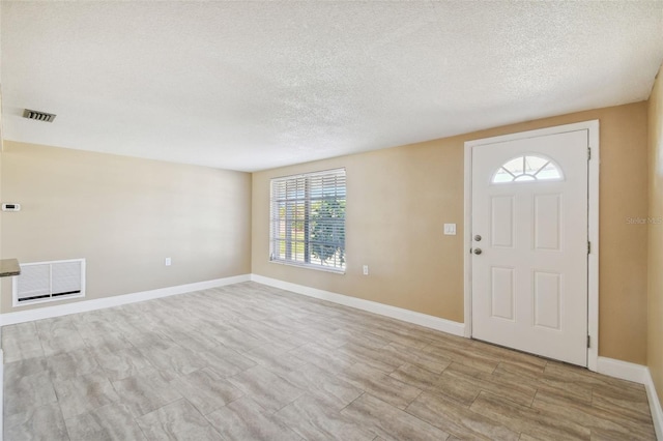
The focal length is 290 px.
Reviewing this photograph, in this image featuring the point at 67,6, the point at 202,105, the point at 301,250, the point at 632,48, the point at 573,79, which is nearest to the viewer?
the point at 67,6

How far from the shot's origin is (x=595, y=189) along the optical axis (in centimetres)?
255

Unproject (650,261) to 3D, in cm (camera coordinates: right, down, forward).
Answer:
(250, 32, 227)

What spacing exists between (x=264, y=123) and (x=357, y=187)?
1828 mm

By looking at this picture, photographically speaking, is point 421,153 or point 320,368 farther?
point 421,153

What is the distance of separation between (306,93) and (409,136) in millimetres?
1612

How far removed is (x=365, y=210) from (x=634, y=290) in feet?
9.35

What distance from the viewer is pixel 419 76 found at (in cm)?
201

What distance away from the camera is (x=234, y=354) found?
286 cm

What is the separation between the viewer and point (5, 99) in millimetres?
2375

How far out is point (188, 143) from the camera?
3.78 metres

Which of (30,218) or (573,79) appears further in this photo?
(30,218)

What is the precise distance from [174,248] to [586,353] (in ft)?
18.4

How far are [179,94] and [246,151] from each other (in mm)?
1893

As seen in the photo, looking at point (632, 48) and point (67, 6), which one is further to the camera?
point (632, 48)

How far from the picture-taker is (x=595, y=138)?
2564 mm

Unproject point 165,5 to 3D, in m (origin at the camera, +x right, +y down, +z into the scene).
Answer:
(-0.79, -1.02, 1.37)

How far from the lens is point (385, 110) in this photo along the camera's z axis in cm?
263

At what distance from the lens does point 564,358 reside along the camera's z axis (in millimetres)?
2680

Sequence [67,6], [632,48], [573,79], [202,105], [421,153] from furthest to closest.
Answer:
[421,153], [202,105], [573,79], [632,48], [67,6]

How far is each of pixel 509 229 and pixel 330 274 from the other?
2.62 m

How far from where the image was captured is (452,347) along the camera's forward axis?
3016 mm

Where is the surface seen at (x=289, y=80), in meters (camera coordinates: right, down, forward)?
(-0.30, -1.00, 2.06)
